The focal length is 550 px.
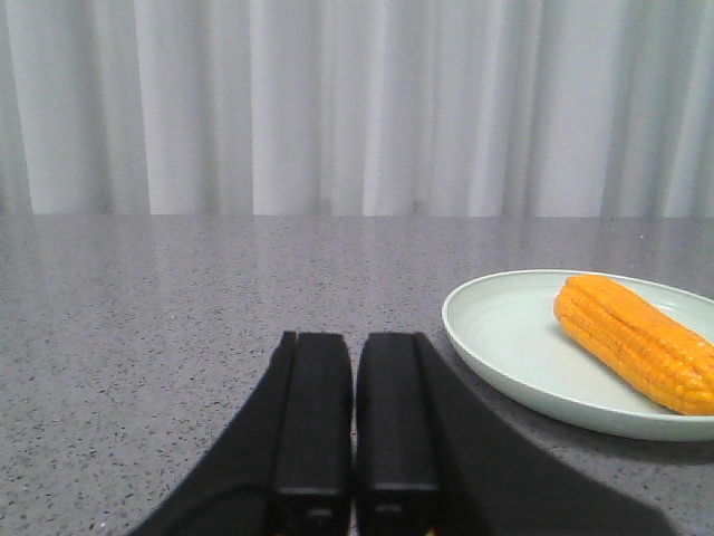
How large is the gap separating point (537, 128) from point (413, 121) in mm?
166

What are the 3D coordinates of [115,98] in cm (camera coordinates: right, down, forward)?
(-30.6, -18.2, 69.5)

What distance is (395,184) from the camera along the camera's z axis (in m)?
0.722

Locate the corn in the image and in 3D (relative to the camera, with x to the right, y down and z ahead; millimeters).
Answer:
(637, 341), at (154, 54, 304)

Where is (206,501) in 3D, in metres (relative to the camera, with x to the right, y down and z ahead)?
(-0.018, 0.031, 0.066)

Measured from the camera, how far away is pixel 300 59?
2.230ft

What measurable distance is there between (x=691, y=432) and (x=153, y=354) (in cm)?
30.4

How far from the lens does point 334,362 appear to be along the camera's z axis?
0.332ft

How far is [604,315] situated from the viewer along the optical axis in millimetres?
334

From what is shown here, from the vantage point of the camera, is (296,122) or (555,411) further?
(296,122)

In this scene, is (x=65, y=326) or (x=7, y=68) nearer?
(x=65, y=326)

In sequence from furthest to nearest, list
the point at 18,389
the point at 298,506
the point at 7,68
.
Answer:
the point at 7,68
the point at 18,389
the point at 298,506

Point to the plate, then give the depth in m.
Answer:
(501, 334), 0.376 m

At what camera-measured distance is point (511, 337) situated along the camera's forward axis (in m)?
0.372

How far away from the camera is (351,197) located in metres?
0.732

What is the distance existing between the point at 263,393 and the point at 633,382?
280mm

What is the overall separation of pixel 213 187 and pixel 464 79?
1.165ft

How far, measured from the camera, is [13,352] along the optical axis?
1.180 ft

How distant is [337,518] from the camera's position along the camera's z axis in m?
0.073
